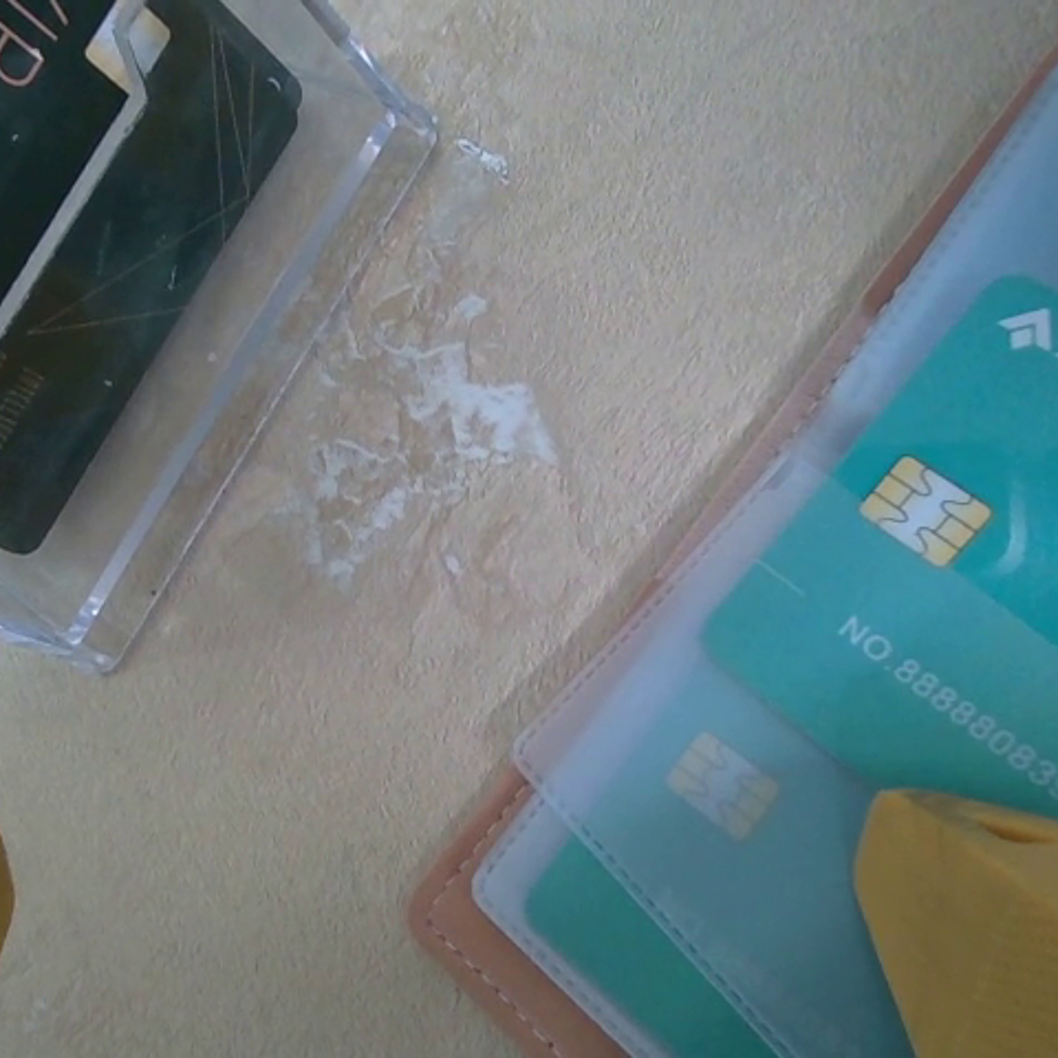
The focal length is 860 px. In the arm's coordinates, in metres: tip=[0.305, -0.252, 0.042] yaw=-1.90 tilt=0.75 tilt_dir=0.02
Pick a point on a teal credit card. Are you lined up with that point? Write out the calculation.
Teal credit card: pixel (933, 622)
Going straight down, the gripper lands at: (480, 817)
Offset right in the picture: about 0.055 m
Offset up in the picture: about 0.023 m
Picture right, in the arm's axes = (cos(yaw), sin(yaw)) = (cos(-1.90), sin(-1.90)) = (-0.323, -0.946)
Picture up, in the arm's axes = (-sin(yaw), cos(yaw)) = (0.946, -0.323)
Move = offset right * picture right + offset up * picture up = 0.055 * (-0.323, -0.946) + 0.023 * (0.946, -0.323) = (0.004, -0.059) m
Goal = tip + move = (0.305, -0.252) + (0.004, -0.059) = (0.309, -0.311) m
Distance to move = sqrt(0.004^2 + (-0.059)^2) = 0.059 m
Lined up (within 0.02 m)? 0.059 >= 0.02, so no
